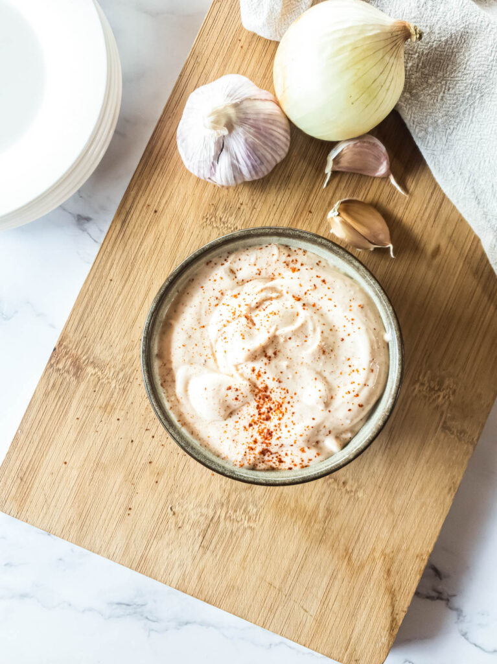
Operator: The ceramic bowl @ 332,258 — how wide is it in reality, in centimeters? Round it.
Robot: 13 centimeters.
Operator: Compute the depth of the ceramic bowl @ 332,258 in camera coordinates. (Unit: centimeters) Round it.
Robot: 41 centimeters.
